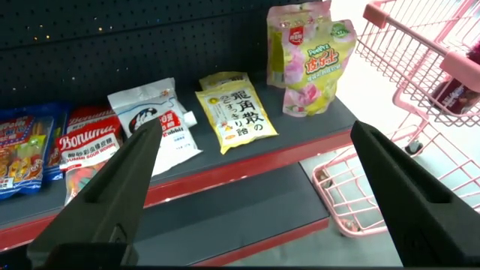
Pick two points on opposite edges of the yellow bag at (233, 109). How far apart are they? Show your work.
Actual span ≈ 13.1 cm
Edges: (208, 120), (258, 99)
Span in the image = sqrt((258 - 208)^2 + (120 - 99)^2) = 54 px
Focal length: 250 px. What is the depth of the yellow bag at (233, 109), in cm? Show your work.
Distance from the camera = focal length * actual span / span in the image = 250 * 13.1 / 54 = 60.6 cm
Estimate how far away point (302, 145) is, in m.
0.545
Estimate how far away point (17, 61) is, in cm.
49.9
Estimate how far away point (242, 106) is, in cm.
56.9
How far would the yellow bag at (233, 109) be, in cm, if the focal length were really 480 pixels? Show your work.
Distance from the camera = focal length * actual span / span in the image = 480 * 13.1 / 54 = 116.4 cm
